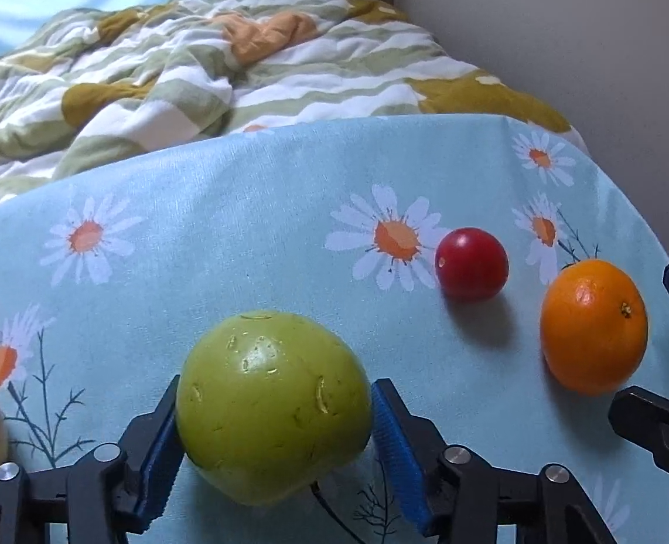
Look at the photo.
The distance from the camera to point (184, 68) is 0.450 m.
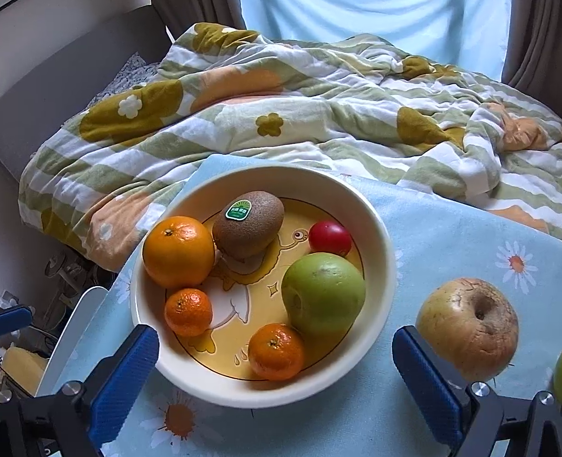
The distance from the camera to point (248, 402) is 0.137 m.
